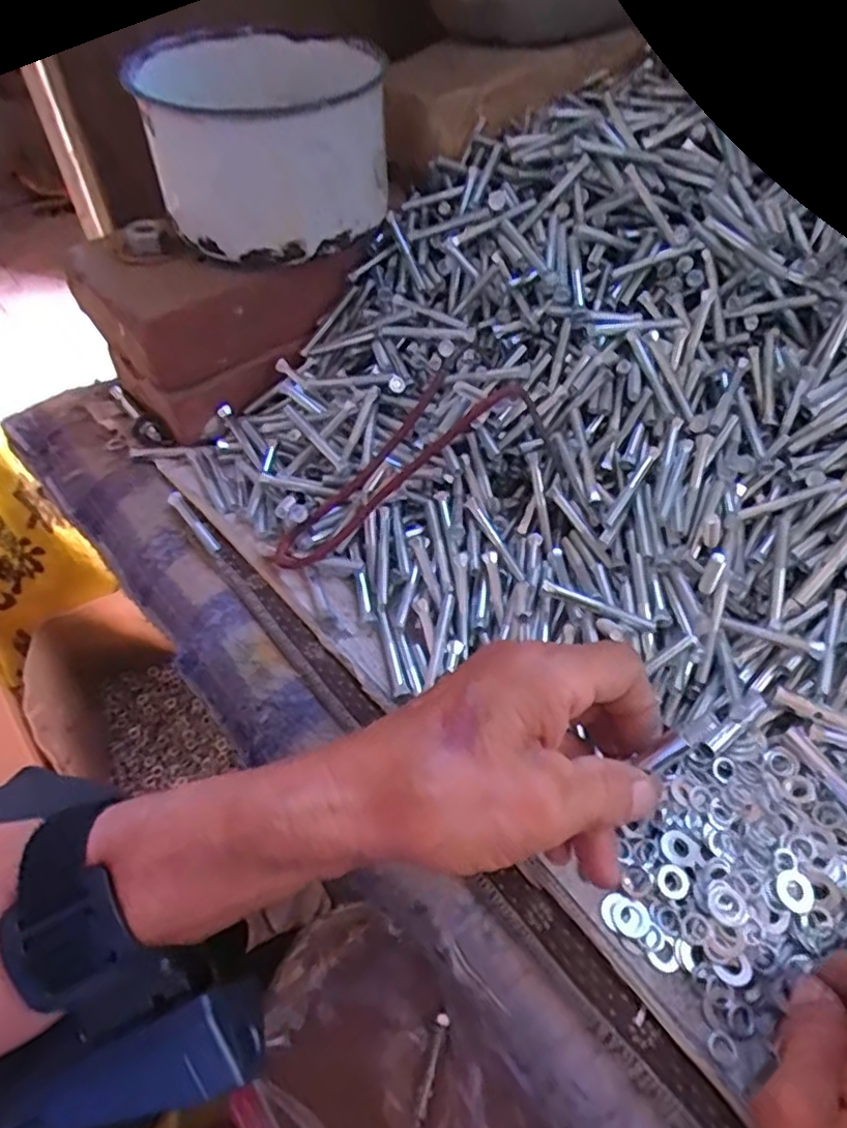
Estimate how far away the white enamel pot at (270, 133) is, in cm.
39.5
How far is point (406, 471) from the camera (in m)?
0.36
